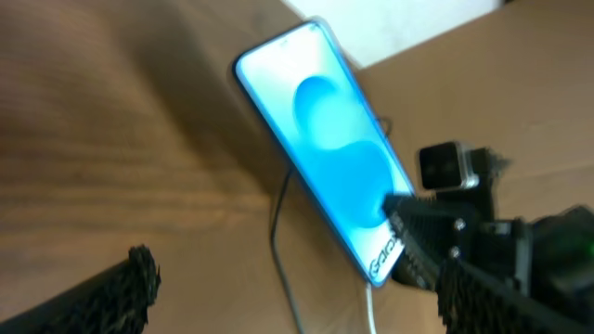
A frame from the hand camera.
Query: how big is the phone lengthwise
Measure in cm. Number only.
Result: 15.7
Query: Tell me the distance between the camera and the phone. Measure in cm. Number only.
Result: 16.2
